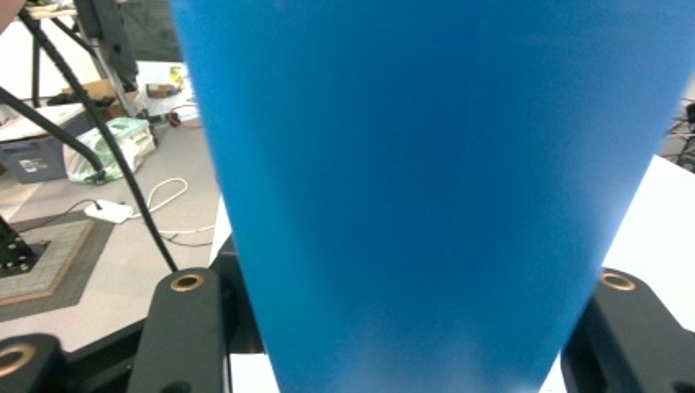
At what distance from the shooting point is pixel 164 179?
6.479ft

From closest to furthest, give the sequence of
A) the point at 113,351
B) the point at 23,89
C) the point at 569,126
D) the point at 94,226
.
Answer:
the point at 569,126, the point at 113,351, the point at 94,226, the point at 23,89

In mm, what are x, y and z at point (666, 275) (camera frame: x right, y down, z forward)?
(273, 68, 302)

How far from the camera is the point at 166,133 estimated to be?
2.55 metres

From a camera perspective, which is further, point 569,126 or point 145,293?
point 145,293

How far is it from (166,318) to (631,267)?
37.8cm

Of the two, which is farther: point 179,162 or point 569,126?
point 179,162

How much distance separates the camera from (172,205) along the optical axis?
1746mm

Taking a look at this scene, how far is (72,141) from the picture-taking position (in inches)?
75.19

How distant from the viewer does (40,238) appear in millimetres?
1578

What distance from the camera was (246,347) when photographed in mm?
82

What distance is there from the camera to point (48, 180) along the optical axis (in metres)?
2.12

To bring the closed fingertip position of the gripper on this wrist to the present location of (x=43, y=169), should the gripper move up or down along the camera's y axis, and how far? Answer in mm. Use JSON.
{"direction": "up", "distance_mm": 164}

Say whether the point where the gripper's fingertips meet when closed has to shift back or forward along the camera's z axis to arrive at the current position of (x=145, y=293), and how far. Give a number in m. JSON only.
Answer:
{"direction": "forward", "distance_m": 1.140}

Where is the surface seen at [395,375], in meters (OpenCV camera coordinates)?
(0.009, 0.034, 0.067)

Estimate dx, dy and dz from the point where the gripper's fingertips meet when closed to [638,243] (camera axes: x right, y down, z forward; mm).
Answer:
(267, 38, 223)

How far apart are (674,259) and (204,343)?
0.41 metres

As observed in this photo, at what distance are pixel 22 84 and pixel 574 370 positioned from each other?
3.89 metres

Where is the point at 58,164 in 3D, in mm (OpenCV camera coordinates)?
(-1701, -186, 2082)

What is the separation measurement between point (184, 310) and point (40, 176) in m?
2.73

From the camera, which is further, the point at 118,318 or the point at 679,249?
the point at 118,318

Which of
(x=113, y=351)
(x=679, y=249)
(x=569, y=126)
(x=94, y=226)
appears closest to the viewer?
(x=569, y=126)

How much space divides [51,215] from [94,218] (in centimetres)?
26.8

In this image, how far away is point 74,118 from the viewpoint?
2.13 meters

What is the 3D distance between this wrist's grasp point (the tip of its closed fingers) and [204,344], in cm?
6.4

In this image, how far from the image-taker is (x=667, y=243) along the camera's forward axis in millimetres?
332

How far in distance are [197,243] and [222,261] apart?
152.8cm
